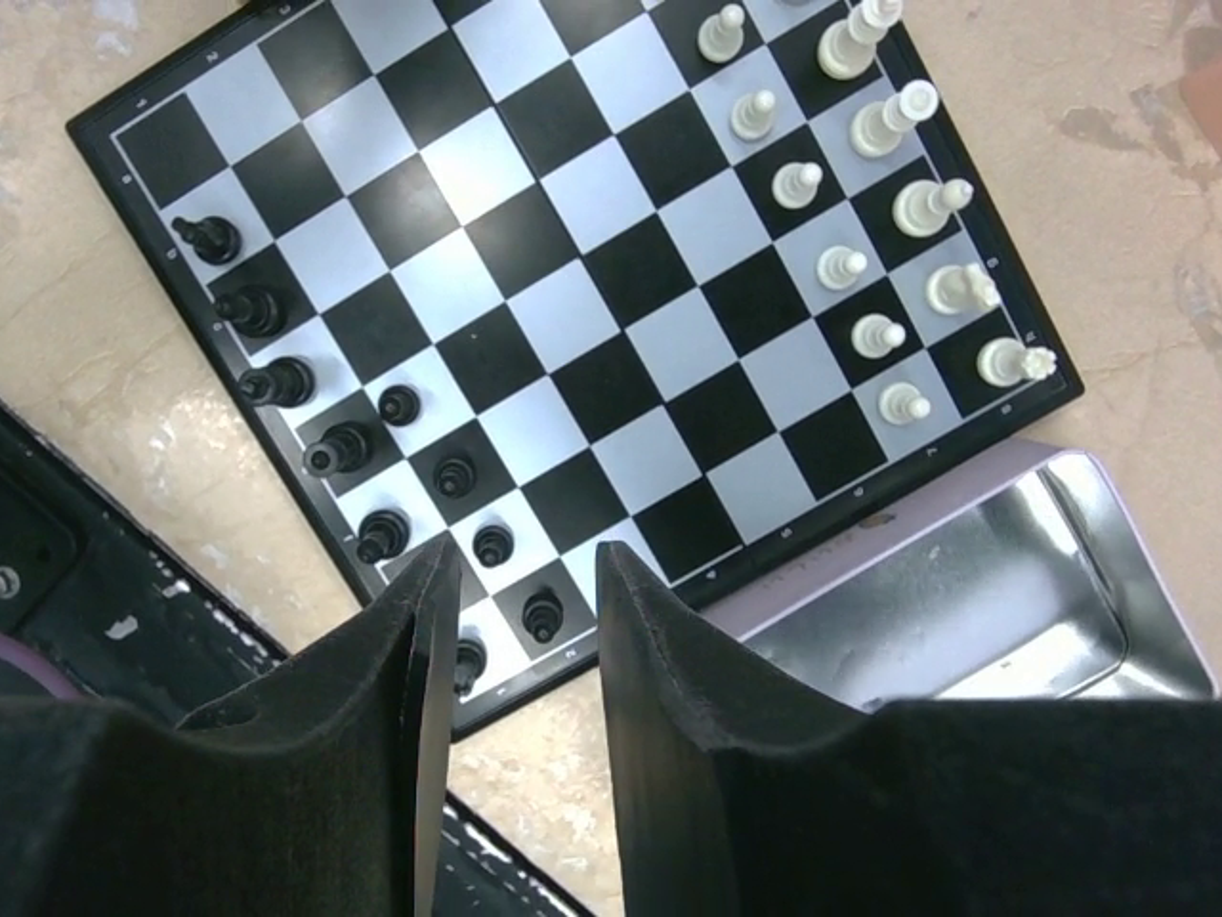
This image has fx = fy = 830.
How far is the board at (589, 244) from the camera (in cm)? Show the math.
Actual size ≈ 28.1 cm
Edge pixels: (256, 432), (916, 60)
Apparent size = √((916 - 256)² + (432 - 60)²) = 758 px
Distance = focal length × actual size / apparent size = 830 × 28.1 / 758 = 30.8 cm
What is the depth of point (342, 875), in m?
0.063
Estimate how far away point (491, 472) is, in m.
0.320
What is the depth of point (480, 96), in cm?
30.1
